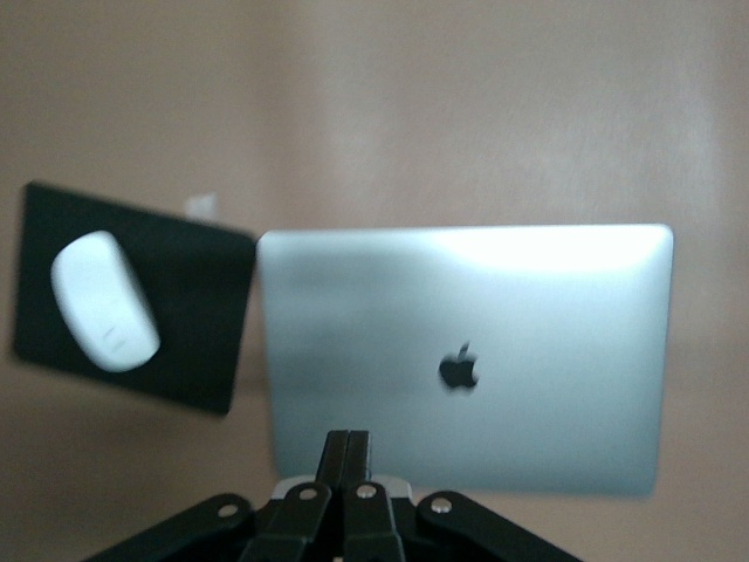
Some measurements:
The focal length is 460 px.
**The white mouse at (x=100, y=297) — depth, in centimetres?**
Close to 35.9cm.

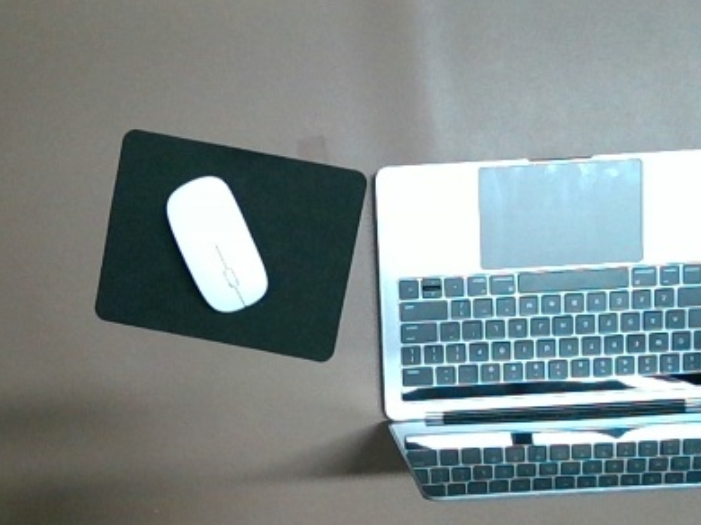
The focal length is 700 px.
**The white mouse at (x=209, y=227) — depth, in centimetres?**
Close to 56.4cm.

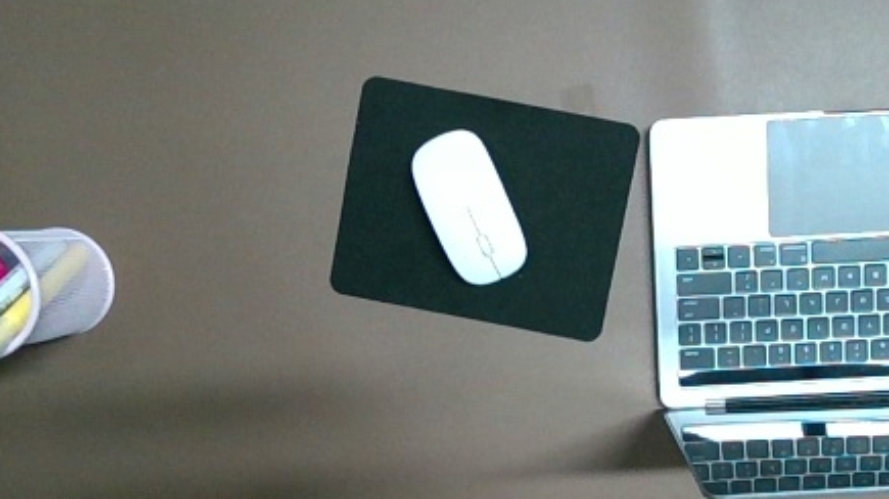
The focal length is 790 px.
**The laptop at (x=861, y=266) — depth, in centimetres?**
Close to 57.8cm.

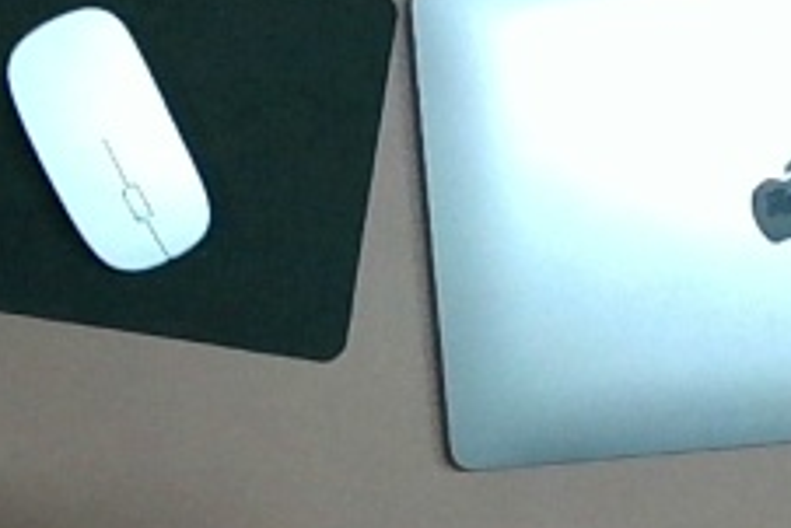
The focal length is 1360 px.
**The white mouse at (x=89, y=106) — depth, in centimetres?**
Close to 56.4cm.

